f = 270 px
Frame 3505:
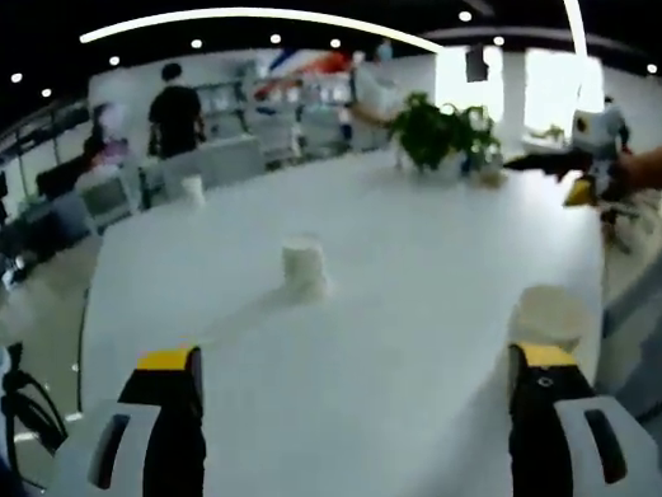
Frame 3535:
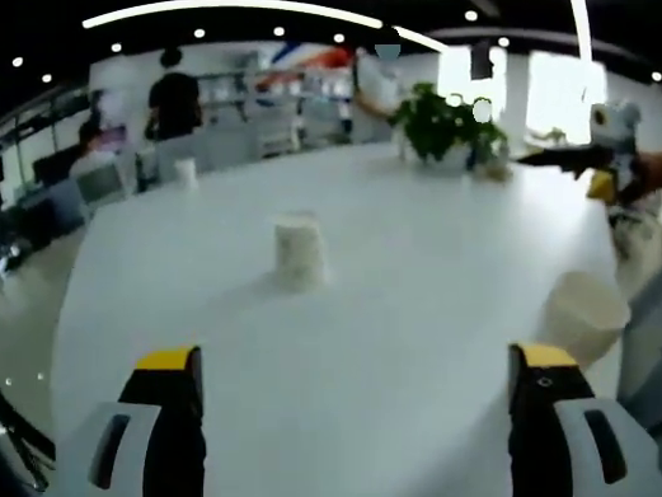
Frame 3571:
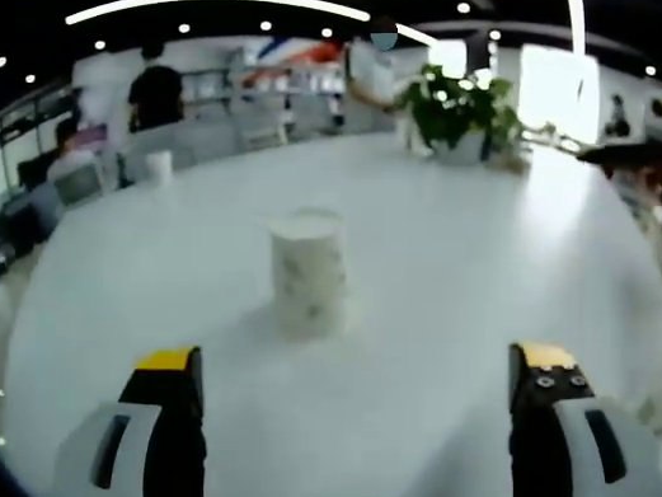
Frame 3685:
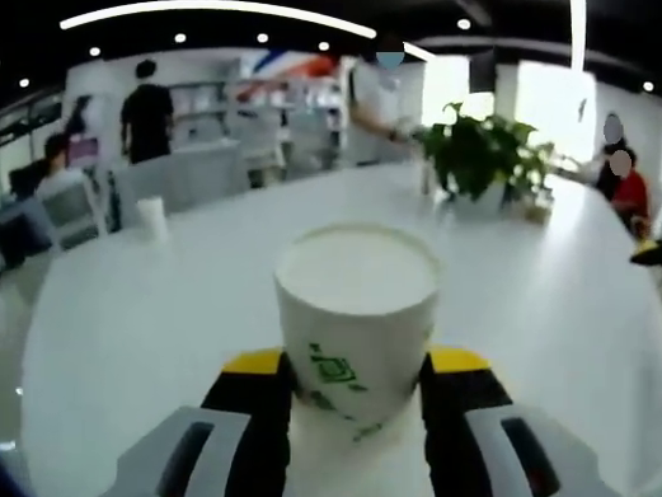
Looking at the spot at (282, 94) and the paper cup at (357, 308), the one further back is the spot at (282, 94).
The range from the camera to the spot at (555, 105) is 305.2 cm.
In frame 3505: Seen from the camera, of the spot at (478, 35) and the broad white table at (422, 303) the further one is the spot at (478, 35).
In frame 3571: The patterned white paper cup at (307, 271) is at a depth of 18.0 cm.
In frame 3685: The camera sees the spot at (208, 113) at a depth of 391.4 cm.
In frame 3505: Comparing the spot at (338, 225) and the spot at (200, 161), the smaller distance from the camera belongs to the spot at (338, 225).
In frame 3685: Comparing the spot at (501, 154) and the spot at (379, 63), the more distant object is the spot at (379, 63).
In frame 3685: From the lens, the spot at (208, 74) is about 363.6 cm away.
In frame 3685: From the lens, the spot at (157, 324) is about 31.7 cm away.
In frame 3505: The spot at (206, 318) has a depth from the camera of 35.7 cm.
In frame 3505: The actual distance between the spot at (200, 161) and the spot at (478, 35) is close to 533.7 cm.
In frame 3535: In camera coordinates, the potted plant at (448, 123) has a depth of 68.6 cm.
